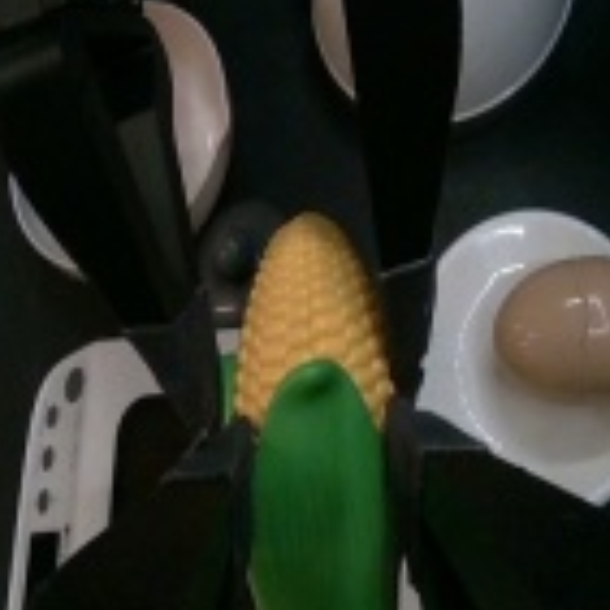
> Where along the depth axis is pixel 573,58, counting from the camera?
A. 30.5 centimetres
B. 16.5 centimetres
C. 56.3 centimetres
A
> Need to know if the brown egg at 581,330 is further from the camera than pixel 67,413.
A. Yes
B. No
B
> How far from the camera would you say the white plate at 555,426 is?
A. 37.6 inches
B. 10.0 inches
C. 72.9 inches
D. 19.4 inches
B
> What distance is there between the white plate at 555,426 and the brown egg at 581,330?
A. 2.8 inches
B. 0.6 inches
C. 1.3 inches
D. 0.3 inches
C
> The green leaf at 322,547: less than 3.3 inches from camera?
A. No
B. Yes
A
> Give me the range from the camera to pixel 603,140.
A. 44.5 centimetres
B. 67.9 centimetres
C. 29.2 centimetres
C
